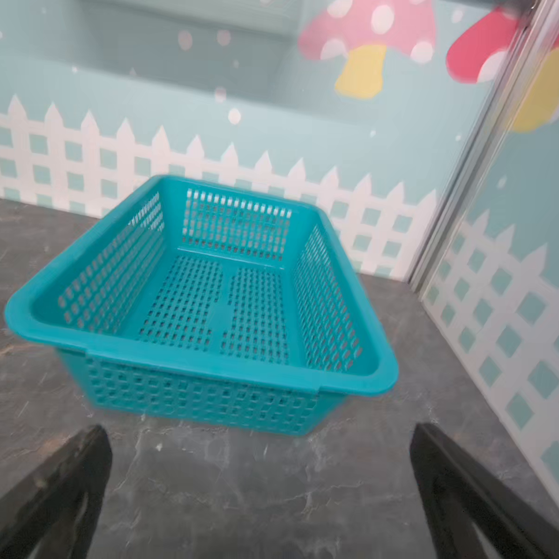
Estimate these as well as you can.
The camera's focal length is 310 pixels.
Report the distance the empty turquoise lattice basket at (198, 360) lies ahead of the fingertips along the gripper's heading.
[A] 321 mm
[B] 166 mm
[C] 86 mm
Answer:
C
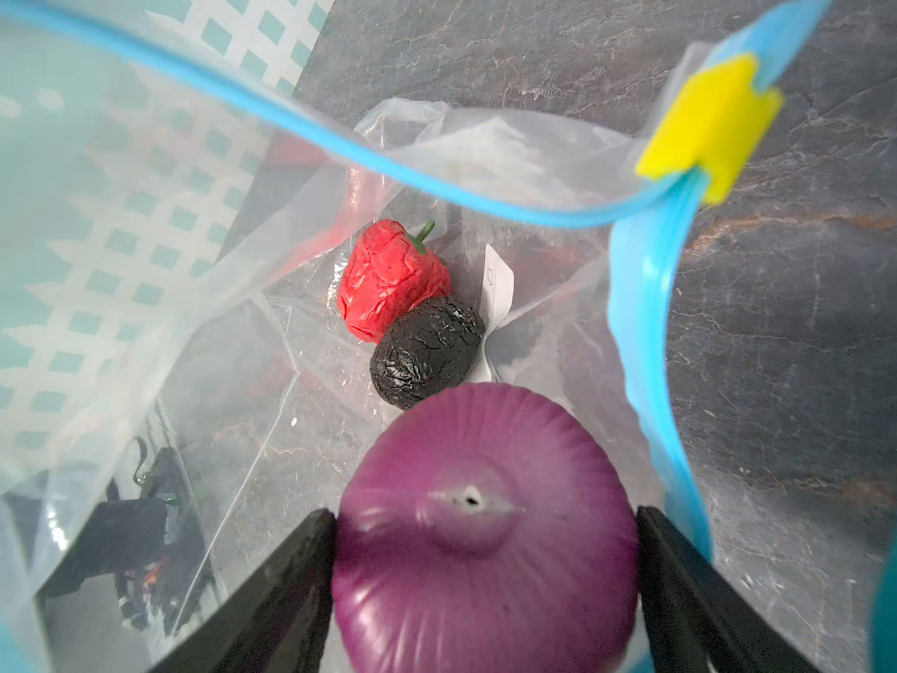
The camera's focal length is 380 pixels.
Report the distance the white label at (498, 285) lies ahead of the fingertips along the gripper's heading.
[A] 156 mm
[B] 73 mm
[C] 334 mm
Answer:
A
